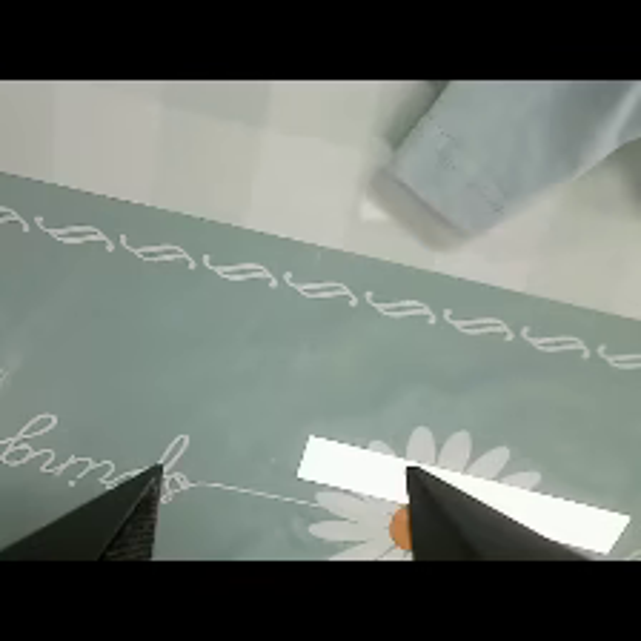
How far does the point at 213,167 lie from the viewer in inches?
10.45

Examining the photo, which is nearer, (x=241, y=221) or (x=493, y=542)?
(x=493, y=542)

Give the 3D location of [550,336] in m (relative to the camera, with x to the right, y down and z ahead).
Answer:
(0.123, -0.010, 0.296)

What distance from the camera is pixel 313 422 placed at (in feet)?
1.051

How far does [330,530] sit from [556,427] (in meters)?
0.126

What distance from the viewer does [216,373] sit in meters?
0.310

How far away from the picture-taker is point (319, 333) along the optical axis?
299 millimetres

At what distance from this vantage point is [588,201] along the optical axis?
0.267 meters

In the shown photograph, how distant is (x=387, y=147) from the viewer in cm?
25.9

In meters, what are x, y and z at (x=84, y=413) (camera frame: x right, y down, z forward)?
(-0.095, 0.028, 0.323)

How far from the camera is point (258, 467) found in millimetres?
333

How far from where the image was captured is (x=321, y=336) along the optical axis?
29.9 cm

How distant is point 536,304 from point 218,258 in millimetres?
141

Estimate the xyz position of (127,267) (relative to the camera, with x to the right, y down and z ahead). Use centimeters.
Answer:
(-6.6, -3.9, 28.8)

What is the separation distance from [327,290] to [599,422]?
0.148 metres

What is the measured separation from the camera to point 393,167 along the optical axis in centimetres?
26.3

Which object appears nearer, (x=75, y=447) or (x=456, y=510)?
(x=456, y=510)

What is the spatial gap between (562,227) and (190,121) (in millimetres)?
157

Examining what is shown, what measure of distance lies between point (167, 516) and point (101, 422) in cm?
6.5

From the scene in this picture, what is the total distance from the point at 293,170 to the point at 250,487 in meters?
0.162

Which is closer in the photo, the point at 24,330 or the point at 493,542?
the point at 493,542
